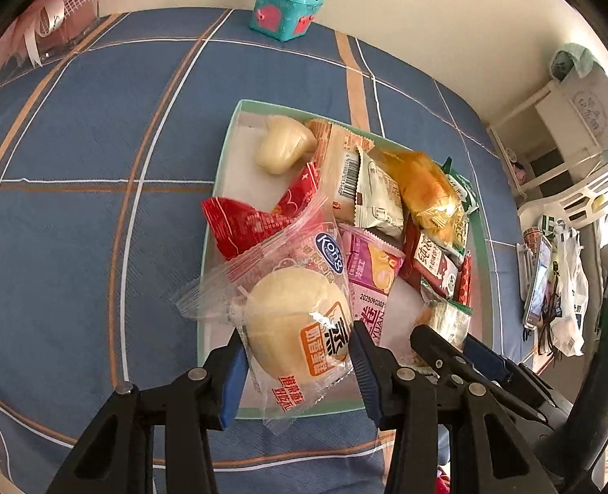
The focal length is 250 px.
Query: What's the z-distance of the point at (270,439) from the camera, in metres? Just the number.
Result: 0.140
Query: quick check: the point at (302,164) or the point at (344,121) closer to cam?
Result: point at (302,164)
Query: For this photo, is the point at (143,77) or the point at (501,300) closer to the camera?
Result: point at (143,77)
Query: Estimate how far from the lens the point at (396,261) is. Answer in metres. Just the number.
Result: 0.177
Query: Looking at this photo, what's the depth of the point at (155,186), in metres? Just the number.
Result: 0.167
